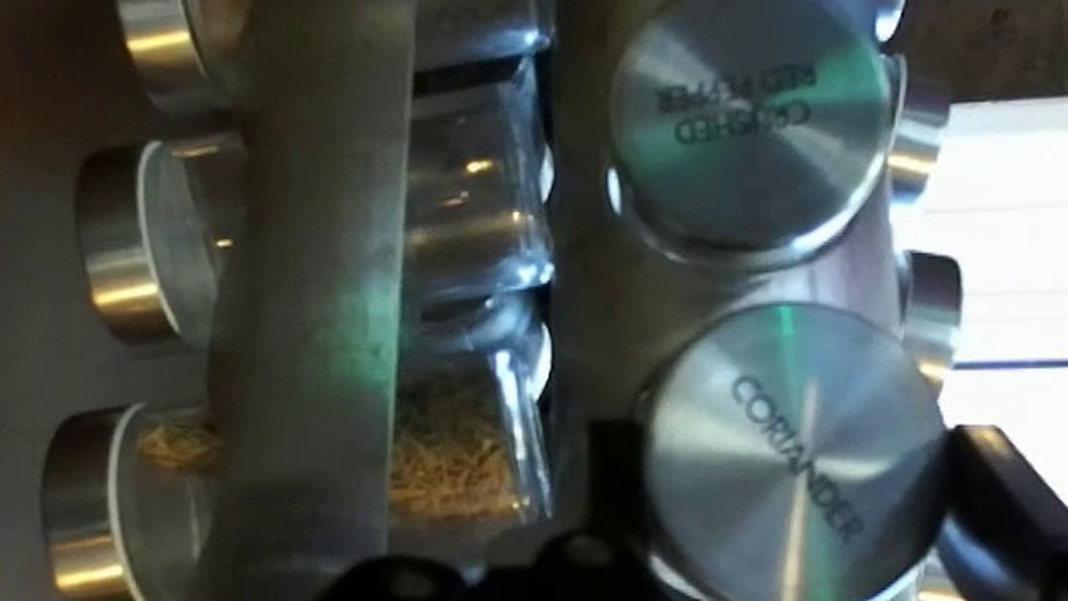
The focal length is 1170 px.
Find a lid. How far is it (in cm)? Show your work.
Pixel: (791, 421)
Opposite edges: (646, 463), (942, 463)
Apparent span = 942 − 646 = 296 px
Actual span ≈ 3.9 cm
Distance = focal length × actual span / apparent span = 1170 × 3.9 / 296 = 15.4 cm
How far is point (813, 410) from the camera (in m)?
0.155
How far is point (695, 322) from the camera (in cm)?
17.6
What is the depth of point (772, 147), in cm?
17.2
